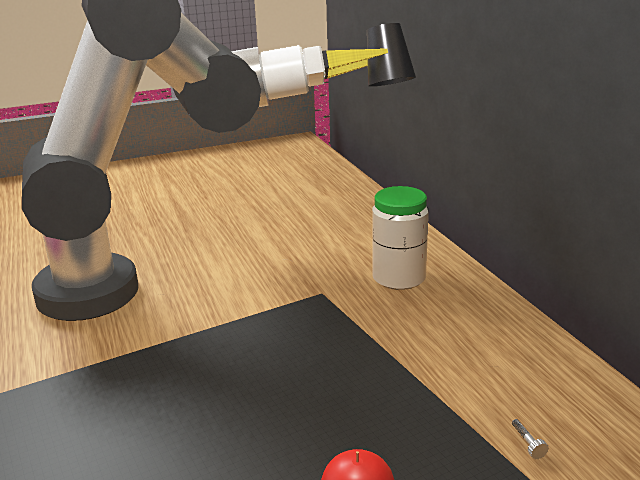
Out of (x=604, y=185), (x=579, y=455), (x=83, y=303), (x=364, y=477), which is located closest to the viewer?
(x=364, y=477)

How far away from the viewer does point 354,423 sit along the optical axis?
0.731 meters

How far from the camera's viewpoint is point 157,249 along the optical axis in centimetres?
110.9

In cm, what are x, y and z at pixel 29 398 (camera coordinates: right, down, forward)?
(-32.1, 17.5, 78.6)

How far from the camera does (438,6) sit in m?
1.109

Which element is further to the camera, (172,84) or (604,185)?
(172,84)

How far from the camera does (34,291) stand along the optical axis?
0.938 metres

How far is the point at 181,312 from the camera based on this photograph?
93.9cm

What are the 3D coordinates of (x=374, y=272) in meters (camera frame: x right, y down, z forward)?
(0.075, 0.045, 0.983)

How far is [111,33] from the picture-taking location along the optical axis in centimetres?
80.6

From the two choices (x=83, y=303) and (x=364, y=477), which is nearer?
(x=364, y=477)

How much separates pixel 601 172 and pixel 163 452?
22.96 inches

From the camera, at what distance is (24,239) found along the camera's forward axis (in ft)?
3.798

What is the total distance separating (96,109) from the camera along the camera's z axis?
0.850 m

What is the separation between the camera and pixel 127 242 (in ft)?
3.723

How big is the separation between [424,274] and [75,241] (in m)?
0.464

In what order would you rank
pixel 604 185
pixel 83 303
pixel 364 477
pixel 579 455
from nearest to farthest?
pixel 364 477 < pixel 579 455 < pixel 604 185 < pixel 83 303

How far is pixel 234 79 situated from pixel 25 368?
1.463 feet

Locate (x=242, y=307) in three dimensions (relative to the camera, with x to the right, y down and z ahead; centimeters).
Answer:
(-10.3, 9.0, 94.6)

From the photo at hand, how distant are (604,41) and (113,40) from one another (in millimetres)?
554

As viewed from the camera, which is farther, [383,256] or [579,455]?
[383,256]

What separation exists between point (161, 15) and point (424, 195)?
397mm

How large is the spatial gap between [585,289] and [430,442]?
33.7 cm
